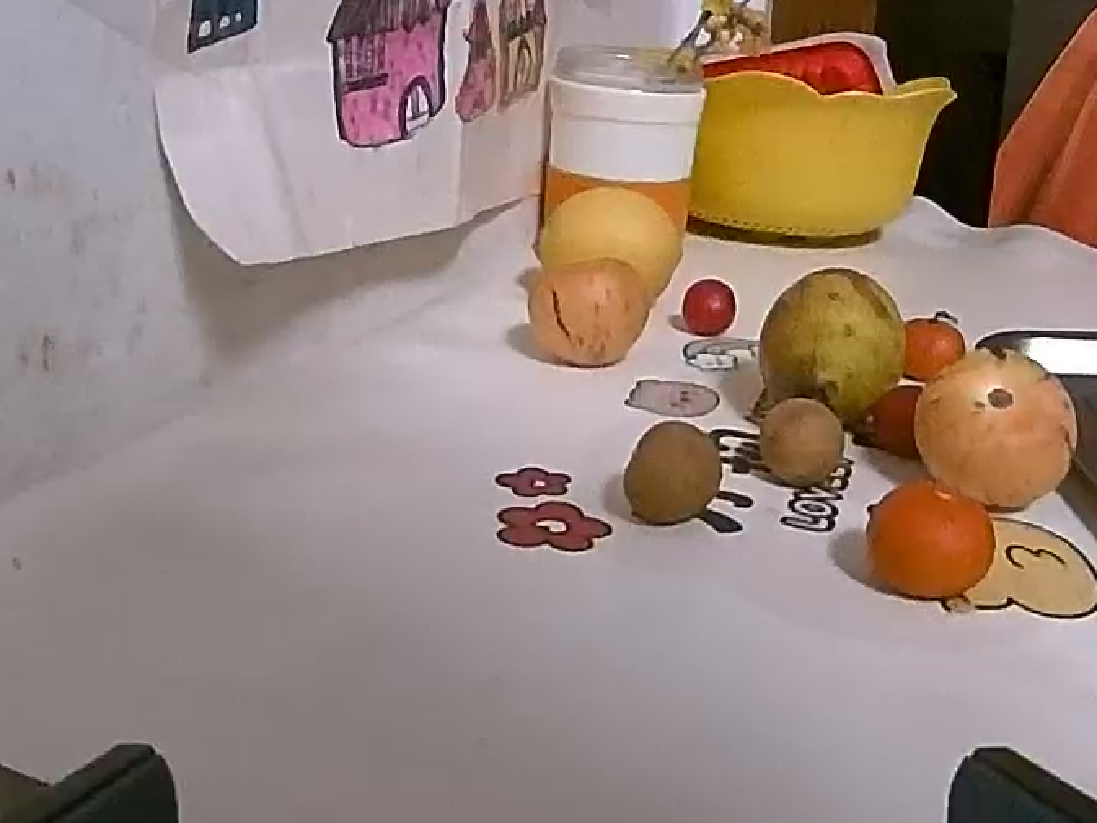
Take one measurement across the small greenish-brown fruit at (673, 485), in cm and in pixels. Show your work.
Real size ≈ 2.8 cm
Edge pixels: (673, 421), (673, 523)
Apparent size = 523 - 421 = 102 px
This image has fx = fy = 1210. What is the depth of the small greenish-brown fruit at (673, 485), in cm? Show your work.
Depth = focal length × real size / apparent size = 1210 × 2.8 / 102 = 33.2 cm
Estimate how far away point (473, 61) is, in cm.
50.9
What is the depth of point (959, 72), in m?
1.008
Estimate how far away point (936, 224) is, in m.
0.818
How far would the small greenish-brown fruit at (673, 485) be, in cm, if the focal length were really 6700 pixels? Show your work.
Depth = focal length × real size / apparent size = 6700 × 2.8 / 102 = 183.9 cm
